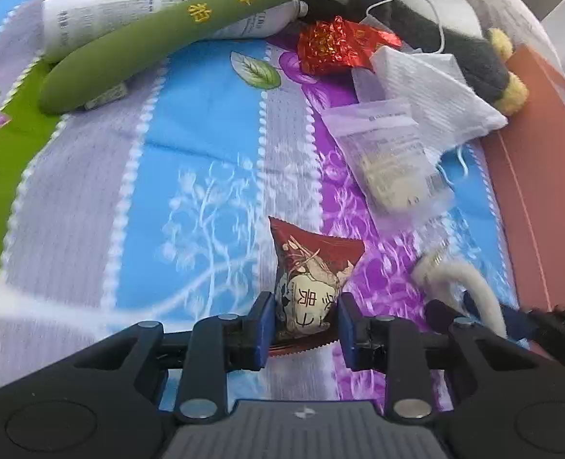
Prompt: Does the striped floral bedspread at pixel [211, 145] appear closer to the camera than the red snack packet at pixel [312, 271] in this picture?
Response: No.

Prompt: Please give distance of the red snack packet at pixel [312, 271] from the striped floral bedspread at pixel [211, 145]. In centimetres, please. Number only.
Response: 11.7

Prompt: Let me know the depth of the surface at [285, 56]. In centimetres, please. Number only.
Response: 29.1

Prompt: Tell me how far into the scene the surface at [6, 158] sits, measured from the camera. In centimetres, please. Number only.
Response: 16.0

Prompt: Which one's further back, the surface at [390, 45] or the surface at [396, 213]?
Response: surface at [390, 45]

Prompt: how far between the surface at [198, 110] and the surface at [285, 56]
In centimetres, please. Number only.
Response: 10.9

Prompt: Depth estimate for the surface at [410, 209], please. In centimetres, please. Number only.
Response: 24.5

